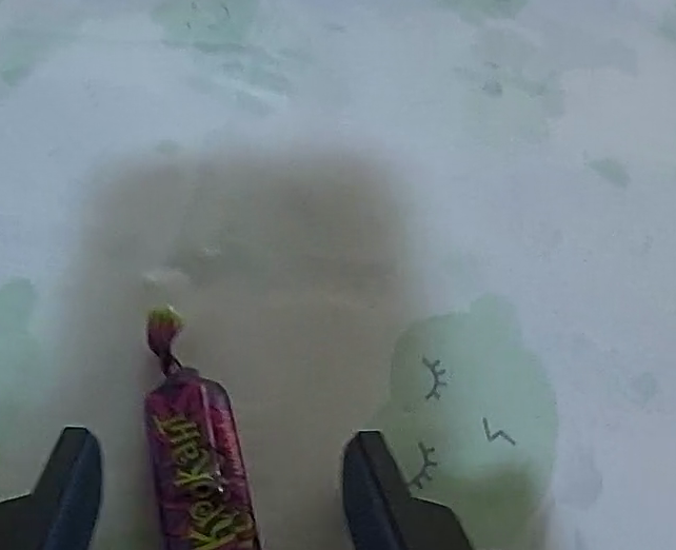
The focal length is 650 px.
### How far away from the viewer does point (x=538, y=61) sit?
Looks like 9.2 inches.

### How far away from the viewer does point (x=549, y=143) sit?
Looks like 7.9 inches.

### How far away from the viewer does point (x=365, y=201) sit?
Looks like 7.0 inches.

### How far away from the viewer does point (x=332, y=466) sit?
Looks like 5.1 inches.

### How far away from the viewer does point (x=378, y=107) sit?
Looks like 8.2 inches.

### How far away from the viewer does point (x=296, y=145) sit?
Looks like 7.6 inches.

